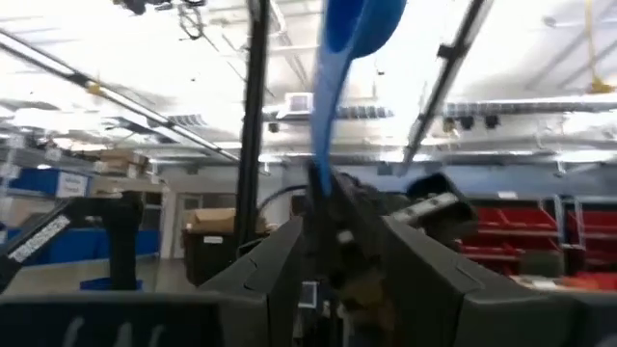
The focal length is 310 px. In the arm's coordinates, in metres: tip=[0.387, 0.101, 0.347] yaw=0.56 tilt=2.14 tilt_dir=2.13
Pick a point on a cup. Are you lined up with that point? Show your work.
Cup: at (362, 24)
Spot straight below the gripper: (339, 228)
Error right in the picture ≈ 0.010 m
Error up in the picture ≈ -0.005 m (measured parallel to the ground, though from here the point appears above the landing spot)
Picture right, in the arm's axes = (cos(yaw), sin(yaw)) = (cos(0.56), sin(0.56)) = (0.847, 0.531)
Picture up, in the arm's axes = (-sin(yaw), cos(yaw)) = (-0.531, 0.847)
Move = error right × picture right + error up × picture up = 0.010 × (0.847, 0.531) + (-0.005) × (-0.531, 0.847) = (0.011, 0.001) m
Target = tip + move = (0.387, 0.101) + (0.011, 0.001) = (0.398, 0.102) m
Length of the move = √(0.011² + 0.001²) = 0.011 m
Lined up (within 0.02 m)? 0.011 < 0.02, so yes
